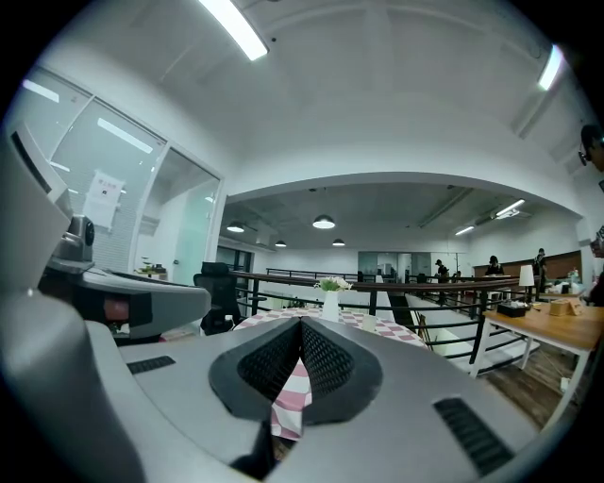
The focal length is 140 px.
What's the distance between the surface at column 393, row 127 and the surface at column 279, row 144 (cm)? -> roughly 164 centimeters
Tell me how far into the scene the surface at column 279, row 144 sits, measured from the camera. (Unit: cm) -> The camera is 193 centimeters from the surface at column 279, row 144.
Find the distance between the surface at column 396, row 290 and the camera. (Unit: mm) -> Roughly 1138 millimeters.
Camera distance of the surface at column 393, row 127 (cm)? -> 135 centimeters or so.
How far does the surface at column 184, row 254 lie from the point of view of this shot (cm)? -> Looks like 186 centimeters.
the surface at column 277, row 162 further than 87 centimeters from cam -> Yes.
